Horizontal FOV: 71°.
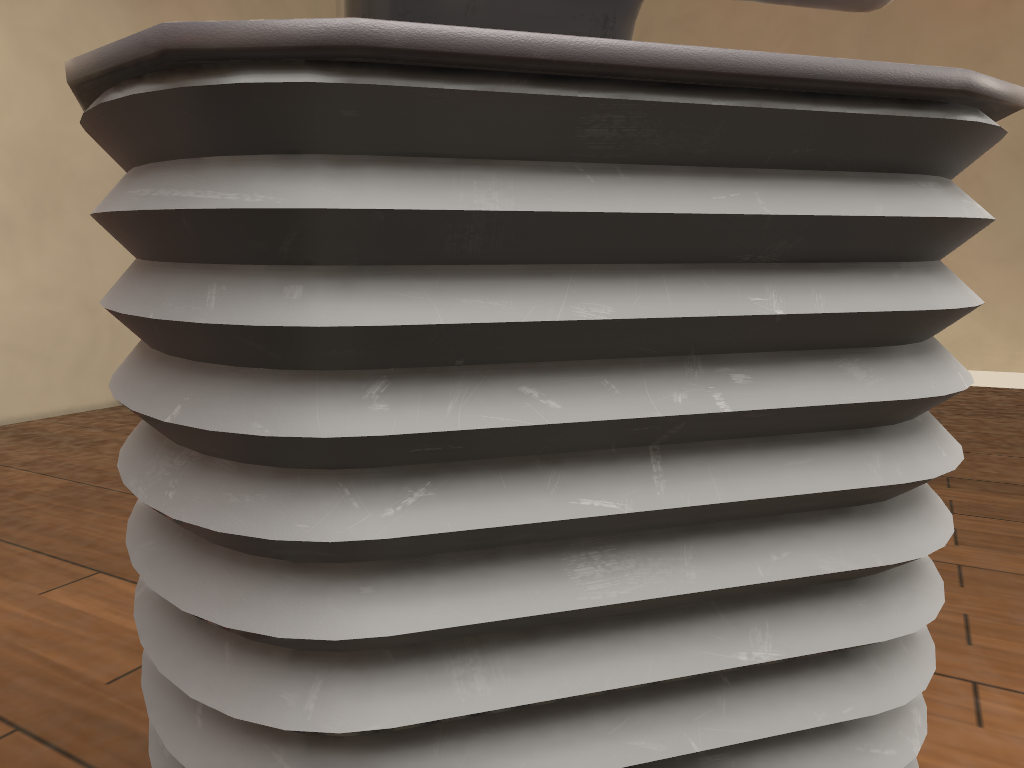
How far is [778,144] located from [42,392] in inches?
152.15

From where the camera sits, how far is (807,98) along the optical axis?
0.619 ft

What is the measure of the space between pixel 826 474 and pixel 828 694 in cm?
7.7

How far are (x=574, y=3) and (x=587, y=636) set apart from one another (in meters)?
0.27

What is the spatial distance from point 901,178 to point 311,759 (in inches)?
9.31

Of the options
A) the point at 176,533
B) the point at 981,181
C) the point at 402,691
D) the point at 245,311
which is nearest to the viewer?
the point at 245,311

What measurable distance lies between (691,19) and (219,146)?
19.024 feet

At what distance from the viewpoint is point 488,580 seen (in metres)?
0.20

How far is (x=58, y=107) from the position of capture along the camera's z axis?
332.0cm

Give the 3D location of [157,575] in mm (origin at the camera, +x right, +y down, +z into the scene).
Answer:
(-102, 55, 207)

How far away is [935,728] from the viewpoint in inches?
39.86

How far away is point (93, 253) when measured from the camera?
350.3cm

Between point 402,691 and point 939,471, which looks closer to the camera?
point 402,691

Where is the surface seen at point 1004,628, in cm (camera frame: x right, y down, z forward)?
(88.3, 43.8, 129.3)

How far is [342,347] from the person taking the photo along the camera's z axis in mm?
172

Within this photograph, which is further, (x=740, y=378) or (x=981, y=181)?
(x=981, y=181)

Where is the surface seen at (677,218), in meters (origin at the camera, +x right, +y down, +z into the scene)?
(0.042, -0.042, 0.182)

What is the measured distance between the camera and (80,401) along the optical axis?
3.49 m

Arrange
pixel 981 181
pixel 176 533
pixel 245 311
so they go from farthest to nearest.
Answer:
pixel 981 181 → pixel 176 533 → pixel 245 311

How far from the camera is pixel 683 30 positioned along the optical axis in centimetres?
522.9

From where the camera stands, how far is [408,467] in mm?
190

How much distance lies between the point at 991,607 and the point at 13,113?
12.857 ft
